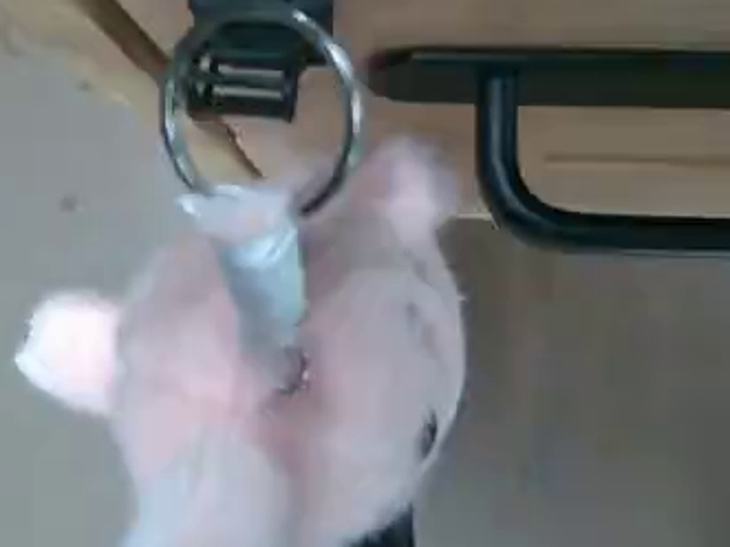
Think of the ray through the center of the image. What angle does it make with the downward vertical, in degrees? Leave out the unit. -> 3
